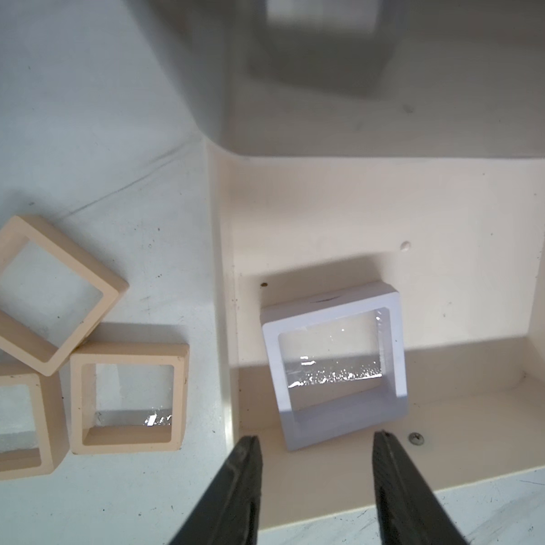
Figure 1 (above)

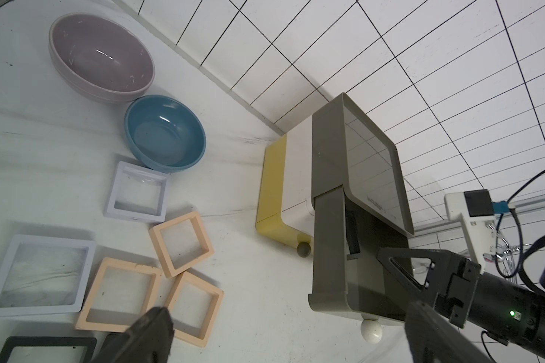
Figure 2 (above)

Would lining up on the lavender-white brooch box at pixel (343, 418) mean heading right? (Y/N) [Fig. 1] Y
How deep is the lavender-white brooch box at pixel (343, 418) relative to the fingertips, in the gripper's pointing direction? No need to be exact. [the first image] roughly 7 centimetres
